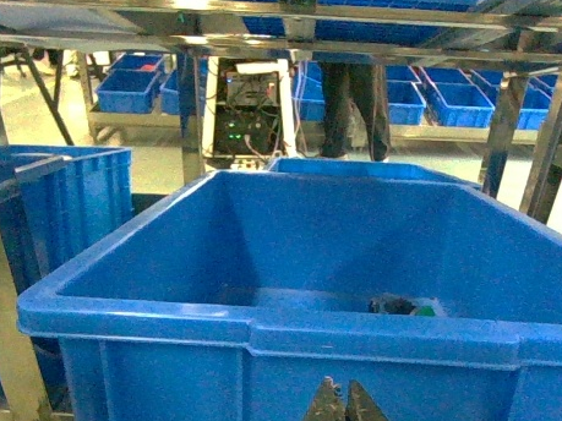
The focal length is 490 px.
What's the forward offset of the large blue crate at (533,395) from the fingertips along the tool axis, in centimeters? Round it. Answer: 10cm
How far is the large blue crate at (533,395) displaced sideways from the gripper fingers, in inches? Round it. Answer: right by 4in
